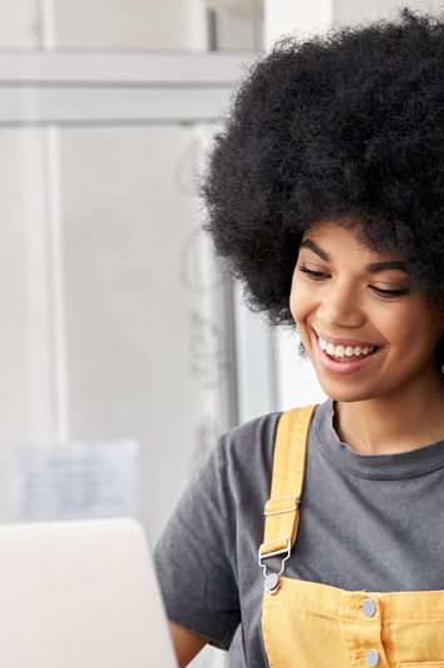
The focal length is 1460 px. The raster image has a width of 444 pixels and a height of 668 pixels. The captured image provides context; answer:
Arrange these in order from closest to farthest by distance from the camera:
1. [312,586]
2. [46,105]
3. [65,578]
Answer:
[65,578] → [312,586] → [46,105]

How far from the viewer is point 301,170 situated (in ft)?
5.42

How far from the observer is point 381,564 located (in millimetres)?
1514

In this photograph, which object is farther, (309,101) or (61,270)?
(61,270)

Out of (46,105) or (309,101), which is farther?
(46,105)

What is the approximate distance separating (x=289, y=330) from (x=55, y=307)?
5.61 ft

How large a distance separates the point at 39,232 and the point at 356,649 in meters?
2.48

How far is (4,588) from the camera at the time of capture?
1.04 metres

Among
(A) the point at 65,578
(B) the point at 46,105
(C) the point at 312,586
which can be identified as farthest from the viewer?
(B) the point at 46,105

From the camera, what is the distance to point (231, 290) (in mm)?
3878

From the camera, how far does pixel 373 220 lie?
1.59 m

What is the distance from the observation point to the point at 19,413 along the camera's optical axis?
3721 mm

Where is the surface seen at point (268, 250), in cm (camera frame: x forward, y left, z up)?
(181, -6, 10)

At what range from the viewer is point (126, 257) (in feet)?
12.6

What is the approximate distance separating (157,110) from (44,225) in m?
0.42

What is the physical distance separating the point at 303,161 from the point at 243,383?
224 cm

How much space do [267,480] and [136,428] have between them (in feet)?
7.04

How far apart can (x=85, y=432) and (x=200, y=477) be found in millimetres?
2099

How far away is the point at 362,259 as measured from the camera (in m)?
1.58

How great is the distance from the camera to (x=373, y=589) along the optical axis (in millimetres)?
1504

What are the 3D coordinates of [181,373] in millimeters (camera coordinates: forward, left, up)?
(3841, 106, -106)

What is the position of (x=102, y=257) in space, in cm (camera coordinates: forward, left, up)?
(383, 31, 20)

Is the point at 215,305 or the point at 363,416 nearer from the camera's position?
the point at 363,416
